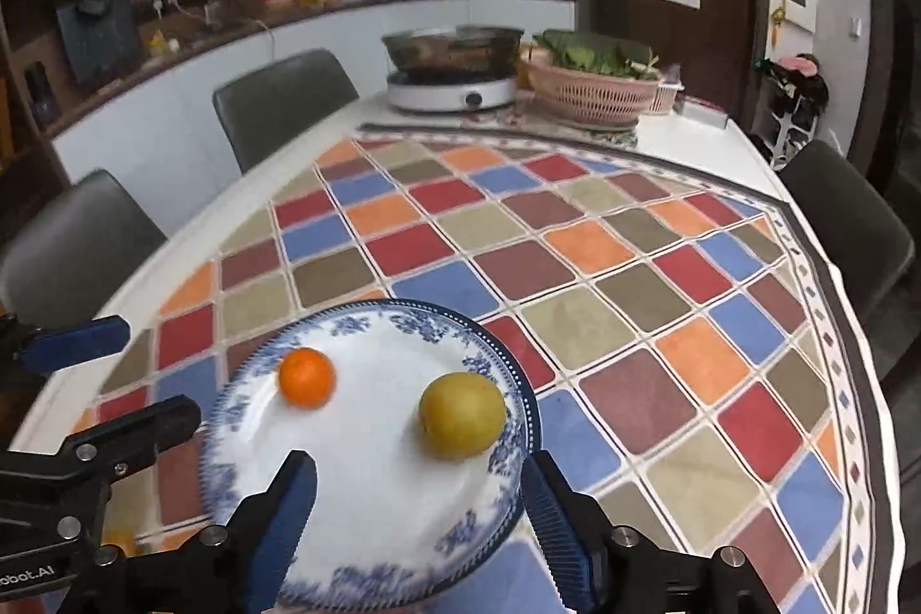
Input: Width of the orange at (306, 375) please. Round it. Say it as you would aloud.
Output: four centimetres
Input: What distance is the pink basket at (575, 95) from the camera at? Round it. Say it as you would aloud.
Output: forty-seven centimetres
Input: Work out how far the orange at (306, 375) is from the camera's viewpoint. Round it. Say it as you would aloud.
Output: twenty-four centimetres
